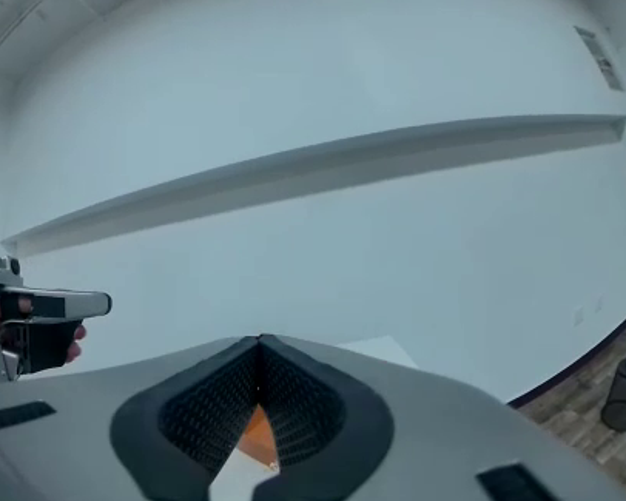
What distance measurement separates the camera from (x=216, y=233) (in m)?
1.002

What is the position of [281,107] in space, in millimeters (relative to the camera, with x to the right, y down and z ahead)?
(-109, -576, 828)

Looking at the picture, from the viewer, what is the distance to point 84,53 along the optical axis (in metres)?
0.788

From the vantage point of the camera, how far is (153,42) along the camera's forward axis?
803 mm

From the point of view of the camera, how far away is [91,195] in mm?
834

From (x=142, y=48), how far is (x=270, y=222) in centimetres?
129.0

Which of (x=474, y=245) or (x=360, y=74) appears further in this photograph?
(x=474, y=245)

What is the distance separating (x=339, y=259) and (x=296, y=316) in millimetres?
310

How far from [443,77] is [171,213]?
1.416 m

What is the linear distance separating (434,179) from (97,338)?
2023 mm

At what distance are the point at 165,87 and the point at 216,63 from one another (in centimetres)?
28.5

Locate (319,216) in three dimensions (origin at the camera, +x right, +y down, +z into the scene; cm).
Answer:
(3.2, -14.5, 100.3)

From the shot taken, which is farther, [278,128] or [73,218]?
[73,218]

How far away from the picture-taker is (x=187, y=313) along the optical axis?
39.99 inches

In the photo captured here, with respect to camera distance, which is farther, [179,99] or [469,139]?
[469,139]

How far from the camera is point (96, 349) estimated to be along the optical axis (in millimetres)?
1022

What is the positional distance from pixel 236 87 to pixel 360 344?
1.138m

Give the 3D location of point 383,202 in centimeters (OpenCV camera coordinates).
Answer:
(30.8, -20.1, 100.4)

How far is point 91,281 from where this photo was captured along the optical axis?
1.004 m

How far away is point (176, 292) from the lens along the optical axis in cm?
101.1

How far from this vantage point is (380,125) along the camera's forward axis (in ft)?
2.723
